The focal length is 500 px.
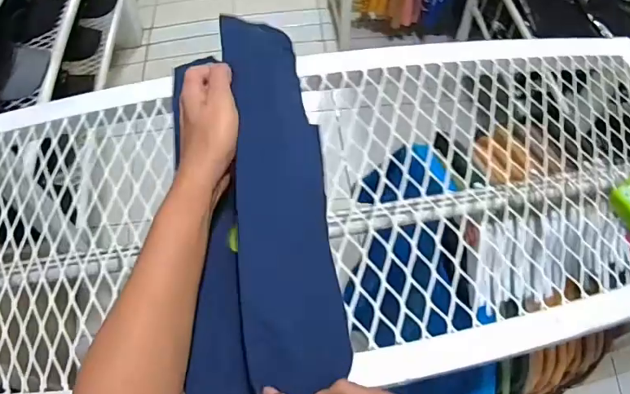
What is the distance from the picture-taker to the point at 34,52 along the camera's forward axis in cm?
97.1

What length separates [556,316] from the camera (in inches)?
17.42

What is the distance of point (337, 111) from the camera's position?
1.859 ft

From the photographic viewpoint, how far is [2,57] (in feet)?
2.835

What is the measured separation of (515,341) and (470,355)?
1.89 inches

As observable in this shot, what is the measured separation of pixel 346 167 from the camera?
53.1cm

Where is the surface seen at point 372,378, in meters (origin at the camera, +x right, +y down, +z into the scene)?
(0.048, 0.159, 0.419)

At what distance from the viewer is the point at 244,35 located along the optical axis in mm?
507

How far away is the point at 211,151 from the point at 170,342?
162mm

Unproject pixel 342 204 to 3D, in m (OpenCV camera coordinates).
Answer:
(0.028, 0.007, 0.513)

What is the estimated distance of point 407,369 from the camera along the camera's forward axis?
42.5cm

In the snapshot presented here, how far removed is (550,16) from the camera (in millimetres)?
1256

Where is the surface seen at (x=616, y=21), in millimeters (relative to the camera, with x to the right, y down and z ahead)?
(899, -540, 1253)

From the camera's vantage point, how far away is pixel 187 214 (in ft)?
1.340
